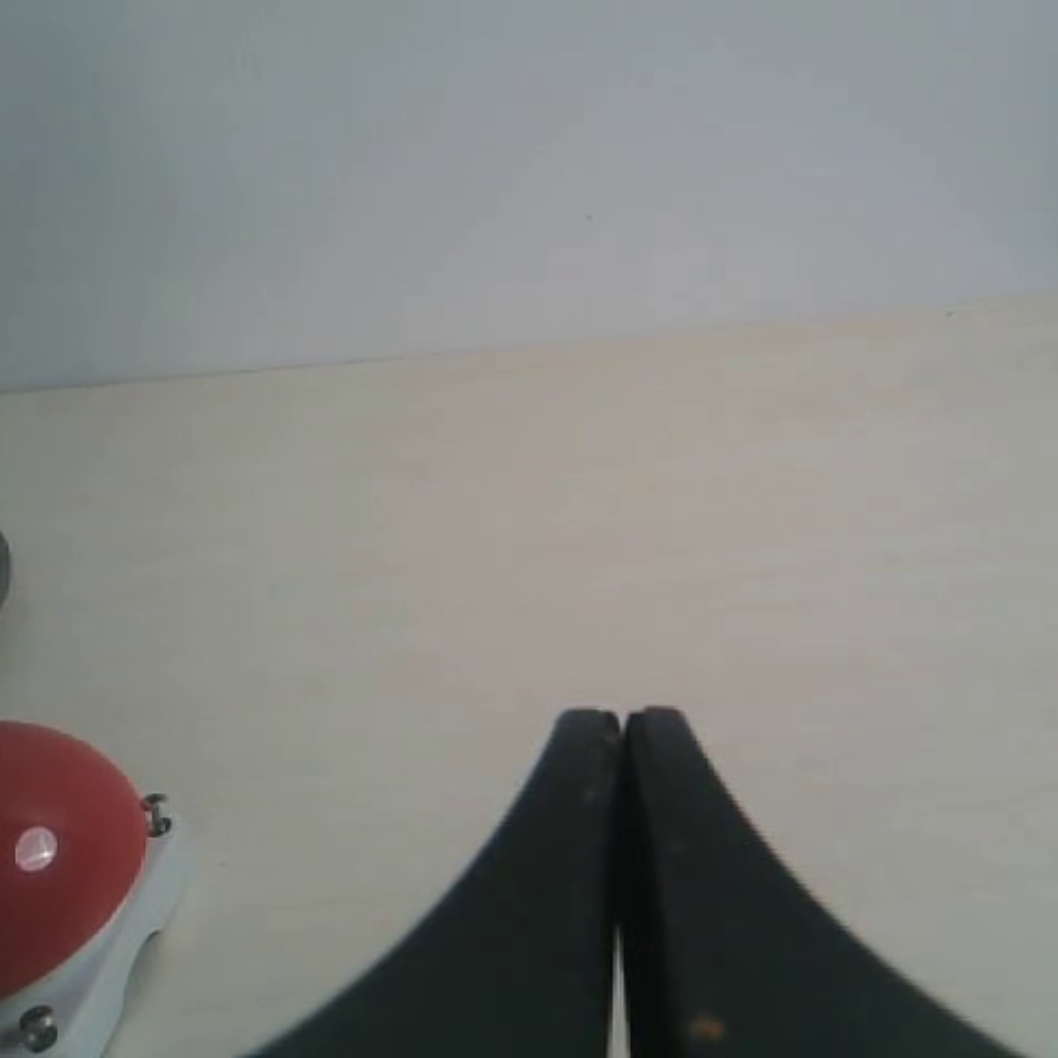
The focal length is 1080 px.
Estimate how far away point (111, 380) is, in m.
0.669
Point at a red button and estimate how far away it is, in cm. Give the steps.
Pixel: (29, 825)
Edges: (30, 726), (30, 984)
Span in the image = 984 - 726 = 258 px
Physical span ≈ 7.0 cm
Distance = focal length · physical span / span in the image = 1080 · 7.0 / 258 = 29.3 cm
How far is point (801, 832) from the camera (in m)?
0.359
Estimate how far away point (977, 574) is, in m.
0.480
